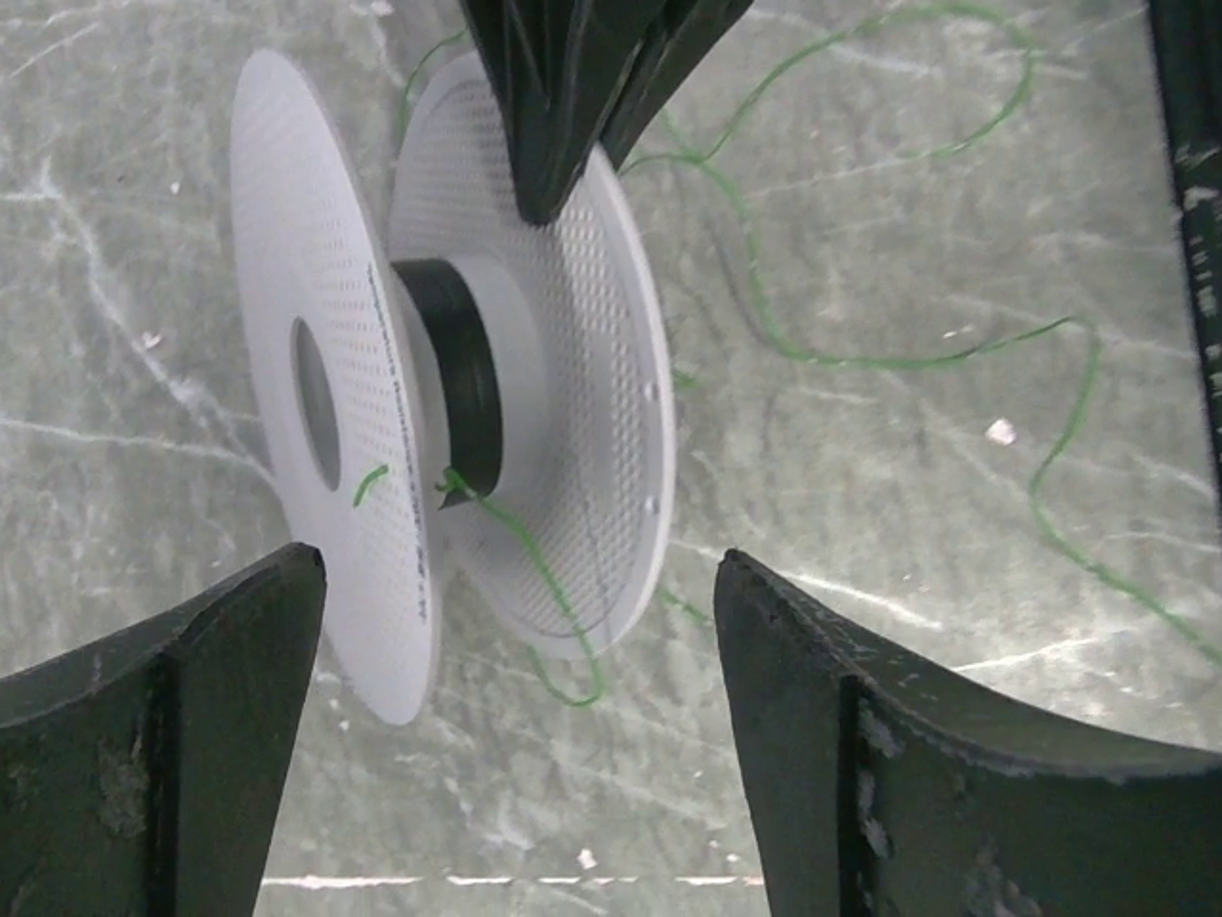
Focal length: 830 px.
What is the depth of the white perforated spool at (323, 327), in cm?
21.4
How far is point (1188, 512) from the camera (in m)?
0.312
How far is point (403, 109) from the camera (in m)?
0.385
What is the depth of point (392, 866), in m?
0.366
